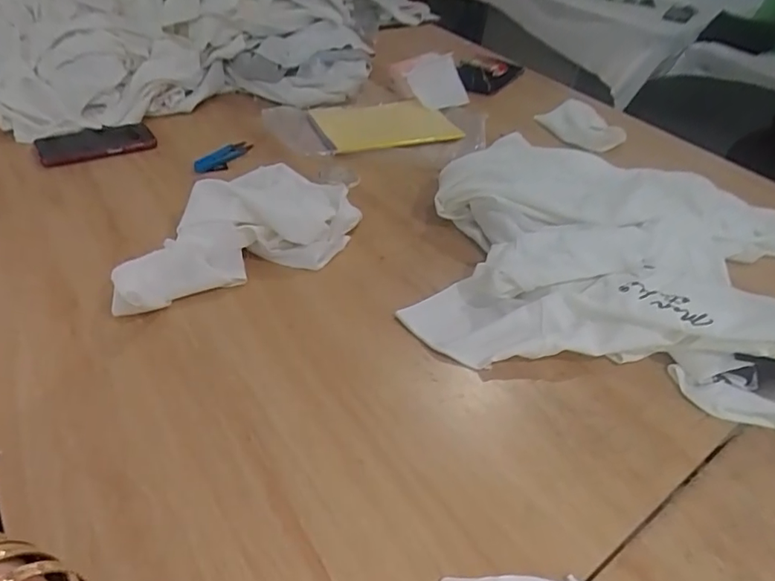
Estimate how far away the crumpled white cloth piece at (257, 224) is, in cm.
62.2
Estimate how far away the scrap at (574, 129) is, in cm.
96.9
